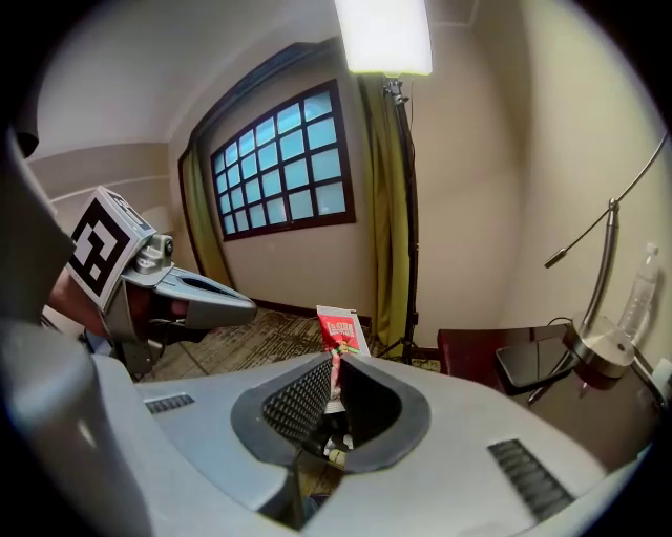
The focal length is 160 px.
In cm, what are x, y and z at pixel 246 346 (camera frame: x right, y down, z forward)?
(-83.8, 69.5, 125.4)

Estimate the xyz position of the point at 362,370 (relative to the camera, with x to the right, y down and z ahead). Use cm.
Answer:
(1.4, 5.6, 8.0)

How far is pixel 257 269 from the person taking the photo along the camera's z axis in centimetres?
168.8

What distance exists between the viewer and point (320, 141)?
1.00 metres

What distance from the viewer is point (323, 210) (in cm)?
118.6

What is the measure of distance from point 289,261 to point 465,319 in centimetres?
146.7

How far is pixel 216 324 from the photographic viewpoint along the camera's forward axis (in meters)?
0.12

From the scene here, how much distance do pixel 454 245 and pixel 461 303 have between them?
35.4 cm

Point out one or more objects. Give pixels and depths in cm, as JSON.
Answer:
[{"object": "packet", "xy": [338, 329], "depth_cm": 12.0}]

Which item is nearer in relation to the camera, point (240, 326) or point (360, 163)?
point (360, 163)

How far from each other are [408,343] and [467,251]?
0.56 meters

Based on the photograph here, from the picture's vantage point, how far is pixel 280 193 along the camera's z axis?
127.8cm

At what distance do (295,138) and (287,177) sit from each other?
1.100 feet

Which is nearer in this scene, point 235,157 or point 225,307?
point 225,307

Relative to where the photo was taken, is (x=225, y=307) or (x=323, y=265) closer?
(x=225, y=307)

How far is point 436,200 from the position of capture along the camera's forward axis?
662mm

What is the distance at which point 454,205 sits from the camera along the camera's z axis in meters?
0.64

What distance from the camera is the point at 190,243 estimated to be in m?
1.76
